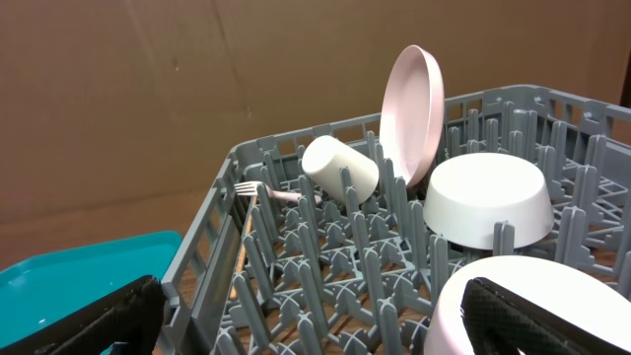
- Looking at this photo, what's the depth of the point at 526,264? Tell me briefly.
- It's about 202 millimeters away.
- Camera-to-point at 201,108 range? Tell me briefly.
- About 595 millimeters from the camera.
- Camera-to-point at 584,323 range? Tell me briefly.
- 162 millimeters or so.
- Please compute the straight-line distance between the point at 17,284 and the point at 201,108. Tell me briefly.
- It comes to 390 millimeters.
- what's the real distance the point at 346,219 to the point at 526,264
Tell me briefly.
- ~247 millimeters
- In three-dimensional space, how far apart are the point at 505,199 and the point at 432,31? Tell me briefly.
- Roughly 378 millimeters in a straight line.
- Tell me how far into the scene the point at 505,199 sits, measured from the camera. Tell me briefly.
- Depth: 272 millimeters.
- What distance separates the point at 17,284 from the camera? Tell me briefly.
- The depth is 474 millimeters.
